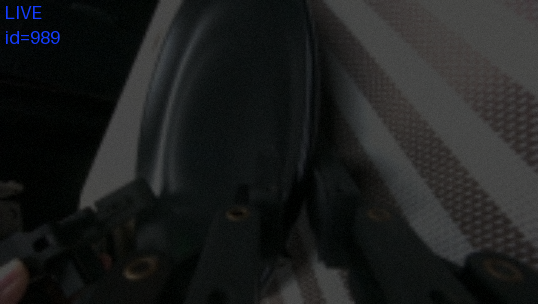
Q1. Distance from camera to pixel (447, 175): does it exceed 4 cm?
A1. yes

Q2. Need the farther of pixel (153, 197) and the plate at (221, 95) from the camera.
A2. pixel (153, 197)

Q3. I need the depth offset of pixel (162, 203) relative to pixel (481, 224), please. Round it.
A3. 14 cm

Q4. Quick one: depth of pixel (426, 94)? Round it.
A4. 9 cm

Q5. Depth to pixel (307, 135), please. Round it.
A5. 8 cm

